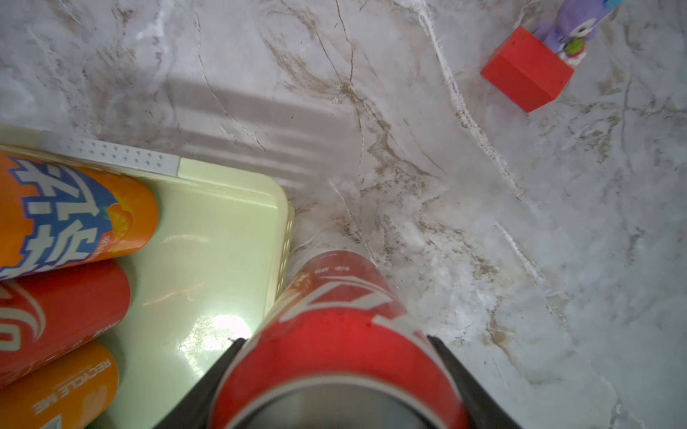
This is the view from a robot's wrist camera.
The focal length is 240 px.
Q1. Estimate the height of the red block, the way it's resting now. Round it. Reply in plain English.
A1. I'd say 3 cm.

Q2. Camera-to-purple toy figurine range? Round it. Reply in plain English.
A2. It's roughly 18 cm from the lens.

